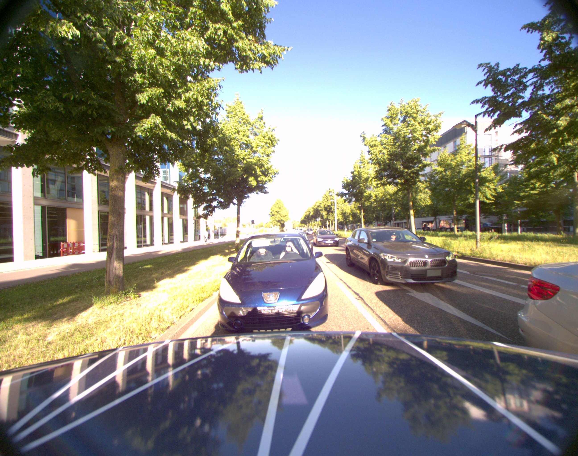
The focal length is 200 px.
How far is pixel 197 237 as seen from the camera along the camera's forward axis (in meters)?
35.4

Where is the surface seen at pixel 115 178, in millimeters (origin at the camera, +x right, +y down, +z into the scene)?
(-3671, -1099, 4270)

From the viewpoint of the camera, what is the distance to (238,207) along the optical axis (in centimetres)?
1461

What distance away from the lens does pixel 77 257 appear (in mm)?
13058

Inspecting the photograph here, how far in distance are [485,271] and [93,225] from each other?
22.7 m

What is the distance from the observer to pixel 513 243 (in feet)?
47.6

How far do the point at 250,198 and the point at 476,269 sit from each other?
13.2 metres

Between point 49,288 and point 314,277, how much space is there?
865 cm

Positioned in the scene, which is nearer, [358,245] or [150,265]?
[358,245]

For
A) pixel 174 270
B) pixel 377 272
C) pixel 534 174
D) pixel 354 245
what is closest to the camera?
pixel 377 272

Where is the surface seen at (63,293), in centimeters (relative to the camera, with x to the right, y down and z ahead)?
(-643, 178, 576)

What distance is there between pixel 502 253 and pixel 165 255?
768 inches

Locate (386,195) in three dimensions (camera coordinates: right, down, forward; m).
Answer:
(20.50, -7.47, 43.06)

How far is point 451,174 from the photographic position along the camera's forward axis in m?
22.7

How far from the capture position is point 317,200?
2542 inches

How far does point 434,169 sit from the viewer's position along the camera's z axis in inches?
964

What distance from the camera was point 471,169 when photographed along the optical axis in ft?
79.3

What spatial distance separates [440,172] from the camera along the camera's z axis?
2453 cm

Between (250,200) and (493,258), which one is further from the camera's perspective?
(250,200)

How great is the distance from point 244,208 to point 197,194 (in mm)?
3199

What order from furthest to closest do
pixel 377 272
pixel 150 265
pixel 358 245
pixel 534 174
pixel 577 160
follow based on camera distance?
1. pixel 534 174
2. pixel 577 160
3. pixel 150 265
4. pixel 358 245
5. pixel 377 272

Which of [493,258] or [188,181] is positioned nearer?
[493,258]

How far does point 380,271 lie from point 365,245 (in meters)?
1.52
